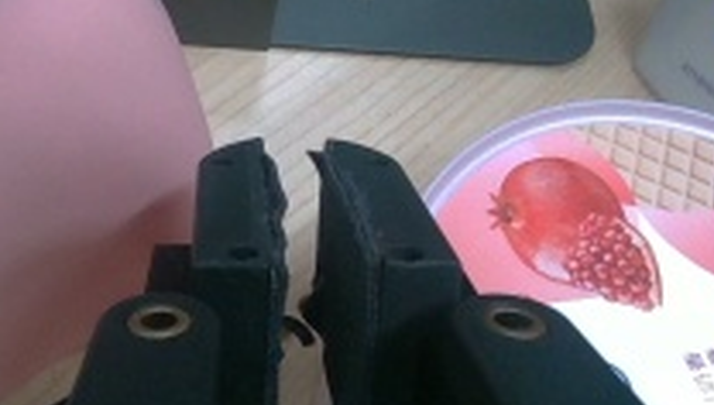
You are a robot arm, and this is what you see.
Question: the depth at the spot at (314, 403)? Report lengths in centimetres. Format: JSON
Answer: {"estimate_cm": 17.8}

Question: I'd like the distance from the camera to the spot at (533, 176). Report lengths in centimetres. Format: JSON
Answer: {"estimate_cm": 13.3}

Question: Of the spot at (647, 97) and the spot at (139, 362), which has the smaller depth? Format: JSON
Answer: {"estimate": "spot at (139, 362)"}

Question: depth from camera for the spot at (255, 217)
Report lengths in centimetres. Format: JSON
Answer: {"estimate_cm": 8.5}

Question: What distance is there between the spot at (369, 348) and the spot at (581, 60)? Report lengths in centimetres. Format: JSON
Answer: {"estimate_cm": 18.4}

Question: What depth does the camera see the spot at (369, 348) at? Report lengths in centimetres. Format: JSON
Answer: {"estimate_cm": 8.1}

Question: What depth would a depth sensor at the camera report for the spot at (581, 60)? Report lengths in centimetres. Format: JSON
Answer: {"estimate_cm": 24.2}

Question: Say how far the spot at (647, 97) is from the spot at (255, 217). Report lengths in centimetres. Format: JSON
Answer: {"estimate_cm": 18.6}

